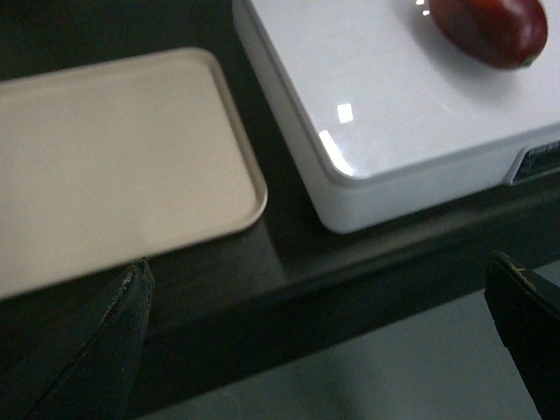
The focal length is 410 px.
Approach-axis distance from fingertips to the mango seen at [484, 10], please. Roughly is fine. 0.23 m
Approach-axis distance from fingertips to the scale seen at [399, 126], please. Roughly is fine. 0.20 m
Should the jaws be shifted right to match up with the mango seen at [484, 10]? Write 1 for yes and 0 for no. 1
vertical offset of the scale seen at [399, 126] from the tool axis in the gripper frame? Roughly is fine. 0.04 m down
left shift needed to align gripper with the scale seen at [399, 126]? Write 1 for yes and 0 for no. 0
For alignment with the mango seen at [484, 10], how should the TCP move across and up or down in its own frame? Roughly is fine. 0.14 m right, 0.03 m up
